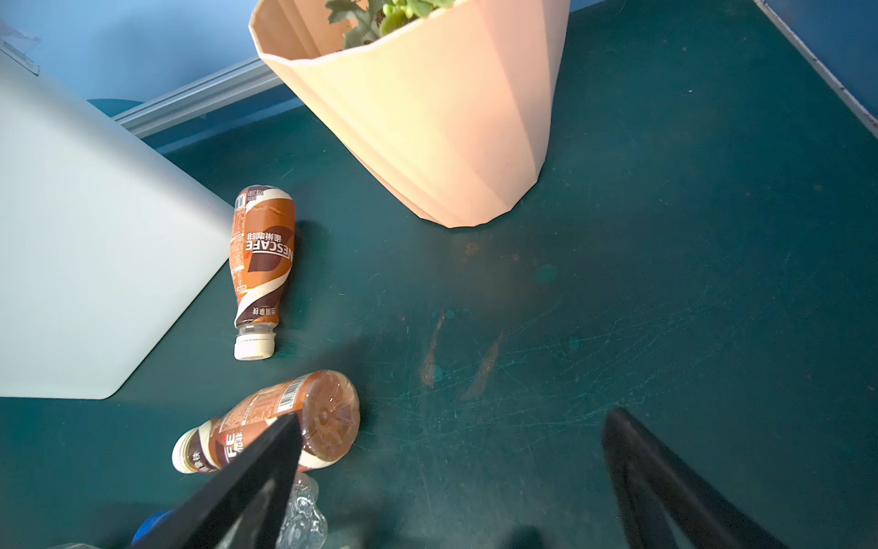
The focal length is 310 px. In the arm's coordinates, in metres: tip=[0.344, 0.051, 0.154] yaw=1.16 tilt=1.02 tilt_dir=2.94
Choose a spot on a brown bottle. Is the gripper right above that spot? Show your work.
Brown bottle: at (318, 395)
Going straight down, the gripper lands at: (501, 438)
Offset right in the picture ≈ -0.112 m
Offset up in the picture ≈ 0.024 m
Picture right, in the arm's axes = (cos(yaw), sin(yaw)) = (cos(1.16), sin(1.16)) = (0.399, 0.917)
Picture up, in the arm's axes = (-sin(yaw), cos(yaw)) = (-0.917, 0.399)
Move = offset right × picture right + offset up × picture up = -0.112 × (0.399, 0.917) + 0.024 × (-0.917, 0.399) = (-0.067, -0.093) m
New position = tip + move = (0.344, 0.051) + (-0.067, -0.093) = (0.277, -0.042) m
Length of the move = √((-0.067)² + (-0.093)²) = 0.115 m
Lined up (within 0.02 m)? 0.115 ≥ 0.02, so no
